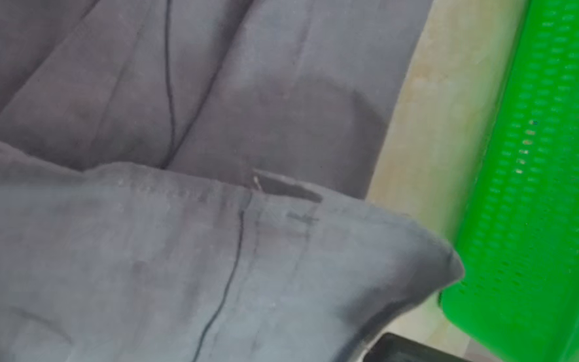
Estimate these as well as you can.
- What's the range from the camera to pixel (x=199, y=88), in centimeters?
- 15.0 cm
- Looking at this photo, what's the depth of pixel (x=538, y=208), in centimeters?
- 39.1 cm
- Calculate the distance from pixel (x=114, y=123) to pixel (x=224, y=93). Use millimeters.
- 43 mm
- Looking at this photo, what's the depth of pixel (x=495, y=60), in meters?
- 0.401 m
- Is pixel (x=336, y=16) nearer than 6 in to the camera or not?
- no
